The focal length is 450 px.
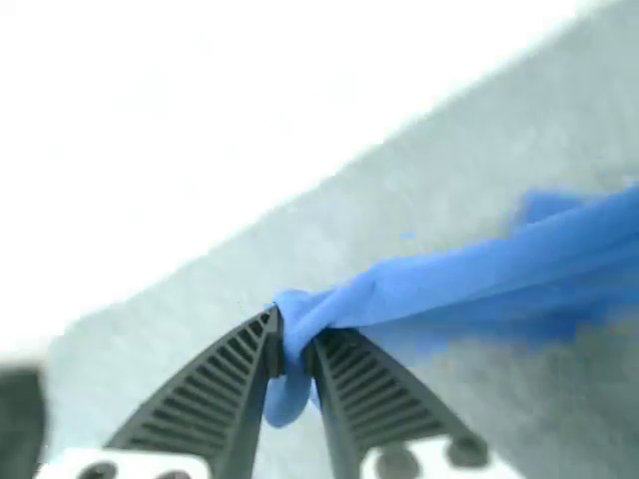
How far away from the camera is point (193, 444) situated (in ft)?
0.27

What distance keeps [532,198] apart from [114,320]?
42.5 cm

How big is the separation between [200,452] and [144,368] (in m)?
0.40

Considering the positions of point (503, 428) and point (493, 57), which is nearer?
point (503, 428)

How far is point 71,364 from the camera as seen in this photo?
1.589 ft

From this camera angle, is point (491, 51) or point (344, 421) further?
point (491, 51)

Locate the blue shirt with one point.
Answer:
[450, 284]

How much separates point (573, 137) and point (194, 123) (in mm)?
357

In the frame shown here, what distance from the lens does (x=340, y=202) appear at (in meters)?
0.45

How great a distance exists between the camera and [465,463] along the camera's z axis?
74 millimetres

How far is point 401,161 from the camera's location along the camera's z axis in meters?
0.44

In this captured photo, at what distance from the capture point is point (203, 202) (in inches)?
20.85

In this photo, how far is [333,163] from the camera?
1.549 feet

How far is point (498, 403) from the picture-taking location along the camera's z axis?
0.33 meters

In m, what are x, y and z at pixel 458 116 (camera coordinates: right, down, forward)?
(0.143, -0.115, 0.440)

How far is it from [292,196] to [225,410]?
39.3 centimetres

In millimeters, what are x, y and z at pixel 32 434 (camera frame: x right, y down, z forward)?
(-286, 205, 467)

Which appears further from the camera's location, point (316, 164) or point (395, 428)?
point (316, 164)
